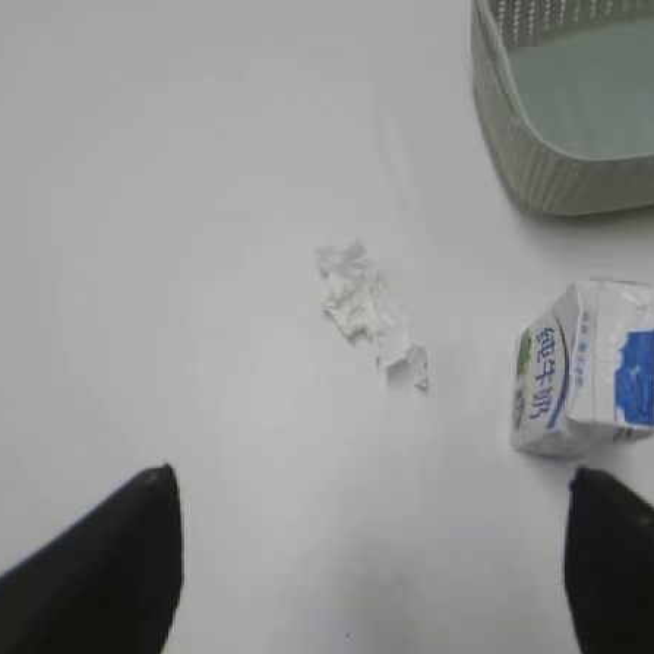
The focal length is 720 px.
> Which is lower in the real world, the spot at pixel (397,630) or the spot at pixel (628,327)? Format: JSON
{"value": "spot at pixel (397,630)"}
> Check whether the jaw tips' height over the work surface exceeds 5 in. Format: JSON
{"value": true}
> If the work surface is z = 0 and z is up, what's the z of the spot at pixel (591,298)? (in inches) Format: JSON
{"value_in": 4.1}
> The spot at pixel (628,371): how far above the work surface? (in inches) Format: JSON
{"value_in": 4.1}
